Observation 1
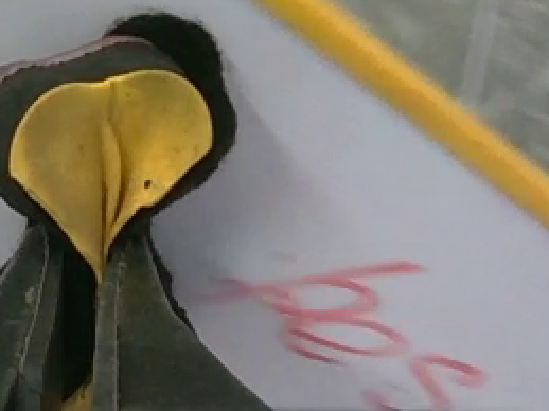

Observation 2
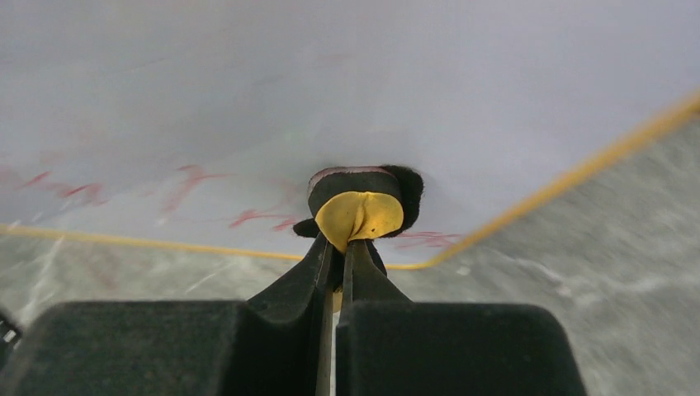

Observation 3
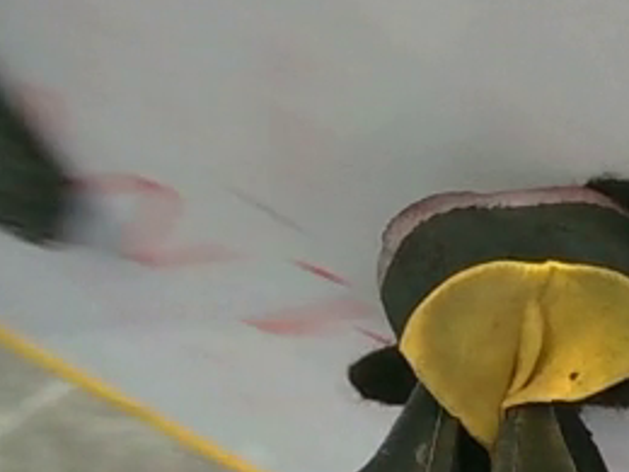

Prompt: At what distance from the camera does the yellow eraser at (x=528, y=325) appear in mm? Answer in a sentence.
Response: The yellow eraser at (x=528, y=325) sits 124 mm from the camera.

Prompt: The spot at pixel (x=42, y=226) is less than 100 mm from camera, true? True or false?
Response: False

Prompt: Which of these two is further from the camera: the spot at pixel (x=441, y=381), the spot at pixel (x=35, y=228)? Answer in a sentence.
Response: For the spot at pixel (x=441, y=381) versus the spot at pixel (x=35, y=228), the deeper object is the spot at pixel (x=35, y=228).

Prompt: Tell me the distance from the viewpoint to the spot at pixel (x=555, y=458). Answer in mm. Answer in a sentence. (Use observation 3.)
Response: The spot at pixel (x=555, y=458) appears at a camera distance of 106 mm.

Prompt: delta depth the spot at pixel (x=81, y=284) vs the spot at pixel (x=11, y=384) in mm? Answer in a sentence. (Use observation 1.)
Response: How much farther the spot at pixel (x=81, y=284) is than the spot at pixel (x=11, y=384) from the camera: 37 mm.

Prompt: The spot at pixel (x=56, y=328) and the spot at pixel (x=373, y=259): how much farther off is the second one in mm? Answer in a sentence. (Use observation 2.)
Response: The difference in camera distance, the spot at pixel (x=373, y=259) minus the spot at pixel (x=56, y=328), is 84 mm.

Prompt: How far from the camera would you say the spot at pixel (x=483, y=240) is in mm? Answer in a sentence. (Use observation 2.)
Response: The camera sees the spot at pixel (x=483, y=240) at a depth of 263 mm.

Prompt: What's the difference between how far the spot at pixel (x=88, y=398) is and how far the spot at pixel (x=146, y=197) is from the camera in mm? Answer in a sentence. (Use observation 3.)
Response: From the camera, the spot at pixel (x=88, y=398) is more distant than the spot at pixel (x=146, y=197) by 153 mm.

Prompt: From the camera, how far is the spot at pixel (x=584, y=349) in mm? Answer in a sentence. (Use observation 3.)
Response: The depth of the spot at pixel (x=584, y=349) is 126 mm.

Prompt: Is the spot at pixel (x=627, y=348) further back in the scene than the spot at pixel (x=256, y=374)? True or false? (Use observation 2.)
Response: True

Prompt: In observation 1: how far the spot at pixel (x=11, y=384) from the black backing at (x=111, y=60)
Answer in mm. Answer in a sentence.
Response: The 3D distance between the spot at pixel (x=11, y=384) and the black backing at (x=111, y=60) comes to 65 mm.

